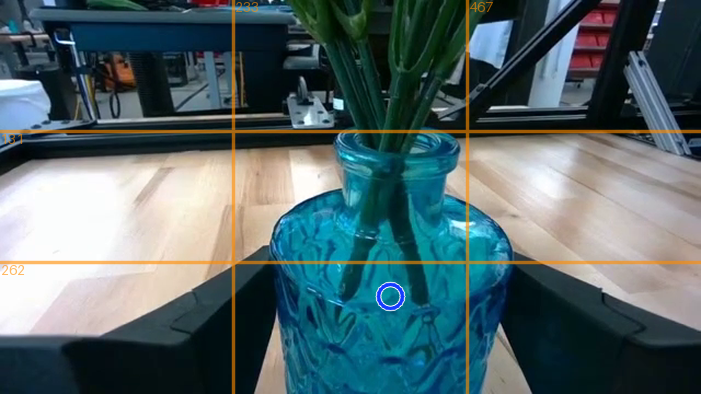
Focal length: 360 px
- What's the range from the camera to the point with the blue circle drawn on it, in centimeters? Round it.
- 8 cm
